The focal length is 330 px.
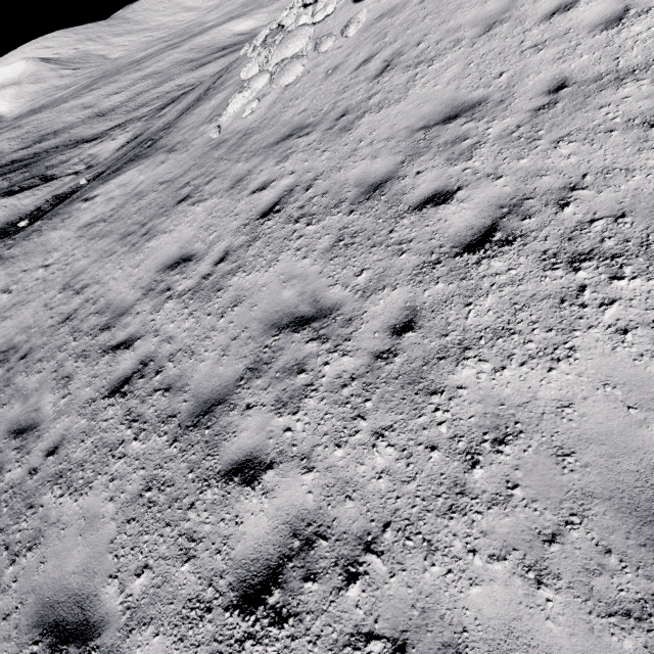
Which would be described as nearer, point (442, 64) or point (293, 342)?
point (293, 342)

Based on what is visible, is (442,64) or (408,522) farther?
(442,64)

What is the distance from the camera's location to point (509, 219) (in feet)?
12.3

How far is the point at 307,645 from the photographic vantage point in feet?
8.16

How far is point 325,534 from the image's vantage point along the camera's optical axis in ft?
9.36

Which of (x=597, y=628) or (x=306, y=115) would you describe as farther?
(x=306, y=115)

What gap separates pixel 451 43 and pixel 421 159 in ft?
11.1

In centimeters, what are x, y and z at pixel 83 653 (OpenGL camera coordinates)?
(-239, -320, -321)

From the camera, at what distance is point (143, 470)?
165 inches

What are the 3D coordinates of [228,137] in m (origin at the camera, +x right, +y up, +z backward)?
(-3.20, 6.16, -10.62)

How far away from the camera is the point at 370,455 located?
10.0 ft

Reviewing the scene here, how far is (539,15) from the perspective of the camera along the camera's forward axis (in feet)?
18.1

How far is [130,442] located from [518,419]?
15.8 ft

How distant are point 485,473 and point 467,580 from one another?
0.74 meters

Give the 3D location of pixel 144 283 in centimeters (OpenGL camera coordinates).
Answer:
(-406, 97, -728)

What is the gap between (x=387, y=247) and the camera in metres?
4.41

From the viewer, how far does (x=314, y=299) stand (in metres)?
4.53

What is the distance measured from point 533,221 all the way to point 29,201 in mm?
30714

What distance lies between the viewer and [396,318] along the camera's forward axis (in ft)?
12.3

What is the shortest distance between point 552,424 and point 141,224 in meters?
10.8

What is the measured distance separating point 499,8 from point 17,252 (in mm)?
18063

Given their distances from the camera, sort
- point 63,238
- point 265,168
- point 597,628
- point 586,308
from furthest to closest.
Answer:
point 63,238, point 265,168, point 586,308, point 597,628

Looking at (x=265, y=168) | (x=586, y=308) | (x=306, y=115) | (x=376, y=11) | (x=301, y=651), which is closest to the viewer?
(x=301, y=651)
